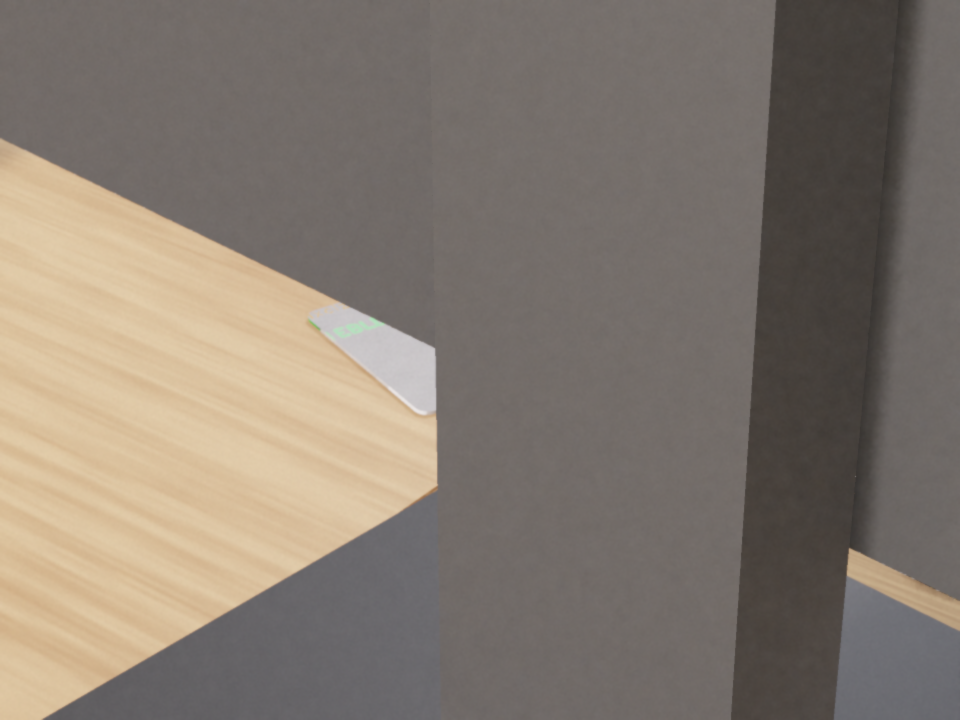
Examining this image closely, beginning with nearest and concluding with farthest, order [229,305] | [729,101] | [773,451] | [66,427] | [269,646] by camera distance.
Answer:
[729,101], [773,451], [269,646], [66,427], [229,305]

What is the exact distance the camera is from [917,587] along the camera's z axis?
0.474 m

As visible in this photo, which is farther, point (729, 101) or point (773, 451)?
point (773, 451)

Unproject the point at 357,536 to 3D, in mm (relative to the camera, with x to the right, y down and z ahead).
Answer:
(-24, 35, 471)

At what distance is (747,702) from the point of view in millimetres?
324

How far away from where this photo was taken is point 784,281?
11.51 inches

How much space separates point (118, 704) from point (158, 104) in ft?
0.351

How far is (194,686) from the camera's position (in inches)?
16.96

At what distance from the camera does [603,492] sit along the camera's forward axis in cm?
32.3

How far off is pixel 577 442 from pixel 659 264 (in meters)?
0.034

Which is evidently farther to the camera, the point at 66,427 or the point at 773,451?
the point at 66,427

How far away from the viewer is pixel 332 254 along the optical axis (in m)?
0.389

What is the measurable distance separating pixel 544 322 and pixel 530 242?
11mm

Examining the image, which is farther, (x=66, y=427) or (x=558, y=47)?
(x=66, y=427)

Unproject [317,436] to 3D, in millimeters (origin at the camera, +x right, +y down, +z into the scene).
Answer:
(-35, 17, 522)

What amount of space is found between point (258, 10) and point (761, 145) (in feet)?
0.407

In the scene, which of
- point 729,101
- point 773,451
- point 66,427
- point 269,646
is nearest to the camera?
point 729,101

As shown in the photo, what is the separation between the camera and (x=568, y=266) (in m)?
0.310

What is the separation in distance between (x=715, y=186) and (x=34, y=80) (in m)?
0.183

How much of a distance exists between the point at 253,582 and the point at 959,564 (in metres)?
0.191

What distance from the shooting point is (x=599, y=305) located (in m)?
0.309

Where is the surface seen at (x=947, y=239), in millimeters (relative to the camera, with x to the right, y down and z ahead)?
(58, -15, 299)

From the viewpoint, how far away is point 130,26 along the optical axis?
15.93 inches
